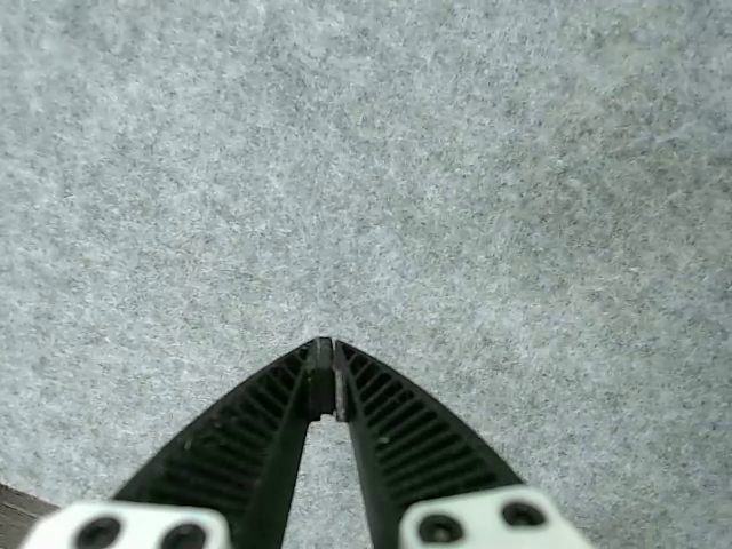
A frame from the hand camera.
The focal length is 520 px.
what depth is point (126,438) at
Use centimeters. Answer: 26.3
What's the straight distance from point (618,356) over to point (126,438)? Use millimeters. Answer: 240
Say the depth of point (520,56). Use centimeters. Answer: 20.0
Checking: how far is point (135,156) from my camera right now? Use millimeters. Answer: 220
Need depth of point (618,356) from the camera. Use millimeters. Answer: 236
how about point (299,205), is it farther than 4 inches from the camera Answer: Yes
